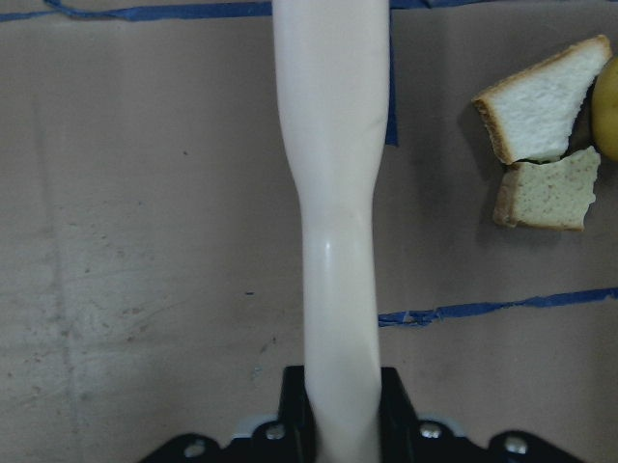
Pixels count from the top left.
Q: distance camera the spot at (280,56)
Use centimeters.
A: I'd estimate 15.5 cm.
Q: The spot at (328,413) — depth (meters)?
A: It's 0.142 m away.
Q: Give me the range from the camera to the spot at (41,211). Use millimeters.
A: I'd estimate 320 mm.
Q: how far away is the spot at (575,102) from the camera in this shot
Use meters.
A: Its depth is about 0.339 m.
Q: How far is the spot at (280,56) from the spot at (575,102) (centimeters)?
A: About 28.2 cm.
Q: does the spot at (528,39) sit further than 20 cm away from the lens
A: yes
